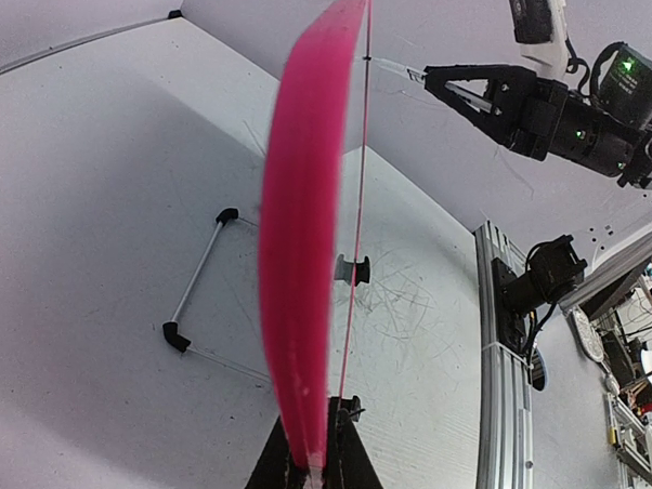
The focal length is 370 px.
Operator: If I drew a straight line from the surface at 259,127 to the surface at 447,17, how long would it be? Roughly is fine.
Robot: 14 inches.
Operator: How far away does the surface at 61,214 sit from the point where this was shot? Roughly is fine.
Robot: 10 inches.
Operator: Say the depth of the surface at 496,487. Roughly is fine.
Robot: 13 inches.
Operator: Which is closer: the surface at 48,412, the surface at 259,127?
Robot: The surface at 48,412.
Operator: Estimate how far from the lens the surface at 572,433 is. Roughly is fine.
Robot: 19 inches.
